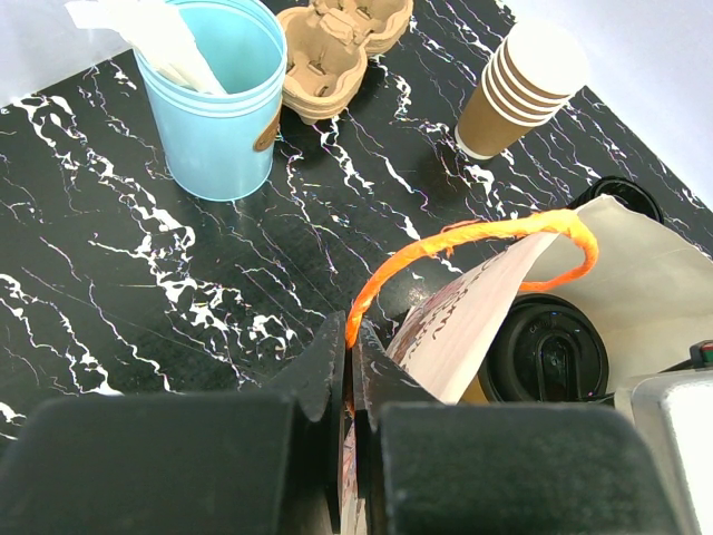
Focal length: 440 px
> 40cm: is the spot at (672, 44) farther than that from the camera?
Yes.
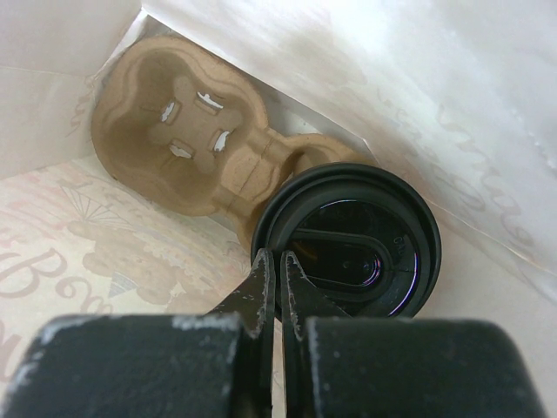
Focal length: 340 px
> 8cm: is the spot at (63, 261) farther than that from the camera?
Yes.
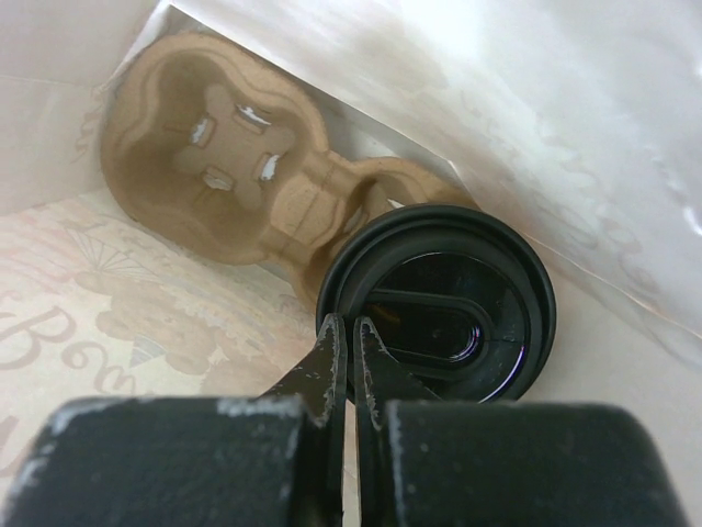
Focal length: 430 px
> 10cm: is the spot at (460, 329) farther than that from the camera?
Yes.
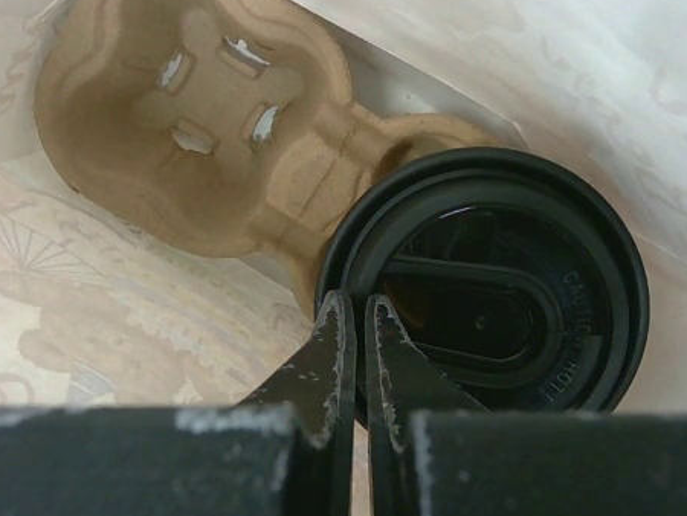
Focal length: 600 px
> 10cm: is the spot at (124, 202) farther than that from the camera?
Yes.
